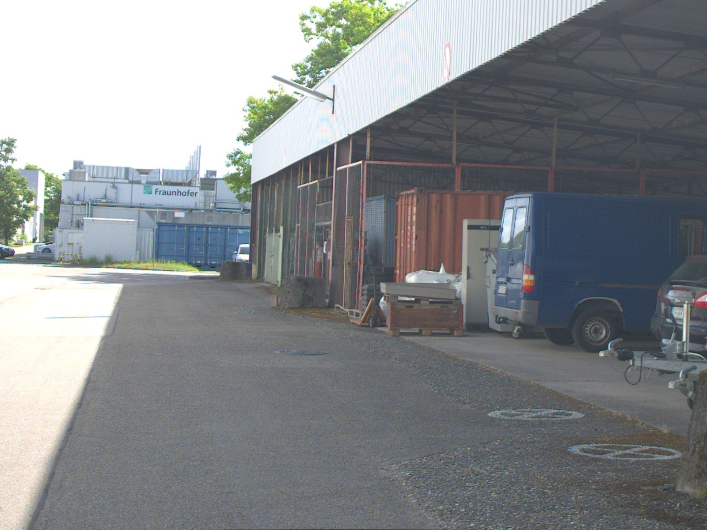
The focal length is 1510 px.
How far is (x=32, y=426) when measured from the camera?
40.2ft

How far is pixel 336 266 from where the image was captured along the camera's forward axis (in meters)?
39.4

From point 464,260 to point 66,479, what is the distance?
2000cm

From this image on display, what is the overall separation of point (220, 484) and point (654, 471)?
118 inches

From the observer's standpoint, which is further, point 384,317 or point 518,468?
point 384,317

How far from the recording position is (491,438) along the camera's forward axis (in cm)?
1214

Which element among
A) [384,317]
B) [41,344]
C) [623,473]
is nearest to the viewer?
[623,473]

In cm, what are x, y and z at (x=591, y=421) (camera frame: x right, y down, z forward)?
(208, 136, 1333)

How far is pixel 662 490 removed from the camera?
941cm

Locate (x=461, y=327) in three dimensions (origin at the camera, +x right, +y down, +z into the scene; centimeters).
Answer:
(177, 103, 2497)

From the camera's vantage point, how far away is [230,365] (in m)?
18.3

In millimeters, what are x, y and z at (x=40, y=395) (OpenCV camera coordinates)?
(-3028, 1255, 14595)

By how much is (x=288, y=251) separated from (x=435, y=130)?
805 centimetres

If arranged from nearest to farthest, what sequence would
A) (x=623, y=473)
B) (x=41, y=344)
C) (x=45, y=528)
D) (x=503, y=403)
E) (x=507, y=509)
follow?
(x=45, y=528) → (x=507, y=509) → (x=623, y=473) → (x=503, y=403) → (x=41, y=344)

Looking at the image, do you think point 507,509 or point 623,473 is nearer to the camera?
point 507,509

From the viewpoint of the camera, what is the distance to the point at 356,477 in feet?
32.7

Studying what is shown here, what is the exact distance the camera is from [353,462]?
34.8 feet

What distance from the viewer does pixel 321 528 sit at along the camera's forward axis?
8167 millimetres

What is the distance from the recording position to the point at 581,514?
8.58 m

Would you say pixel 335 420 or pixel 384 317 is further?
pixel 384 317

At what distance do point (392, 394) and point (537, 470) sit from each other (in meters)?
5.30

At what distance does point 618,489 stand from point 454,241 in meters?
19.7

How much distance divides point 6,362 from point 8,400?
462 centimetres
